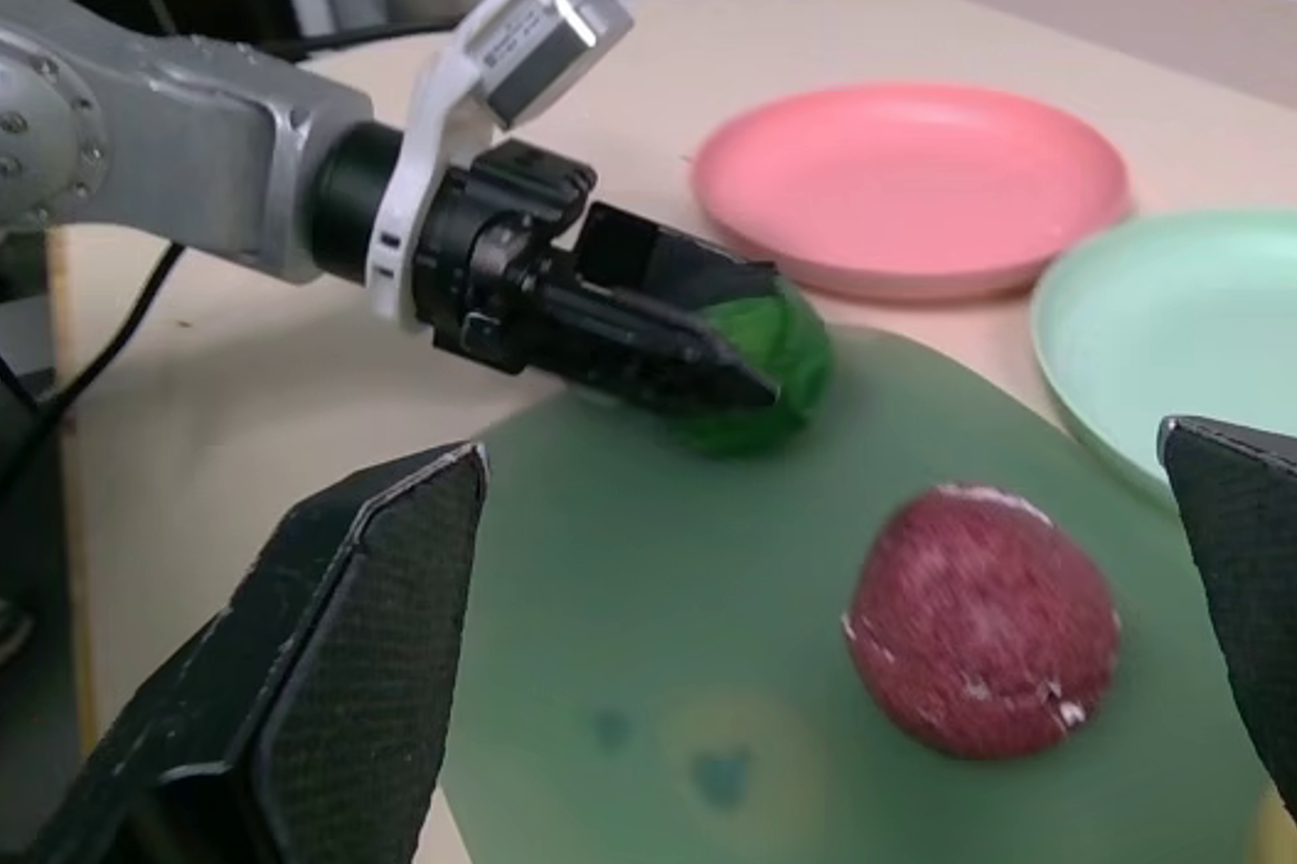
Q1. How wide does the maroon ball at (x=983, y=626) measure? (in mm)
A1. Approx. 58 mm.

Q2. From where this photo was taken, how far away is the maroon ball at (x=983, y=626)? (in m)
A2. Approx. 0.201 m.

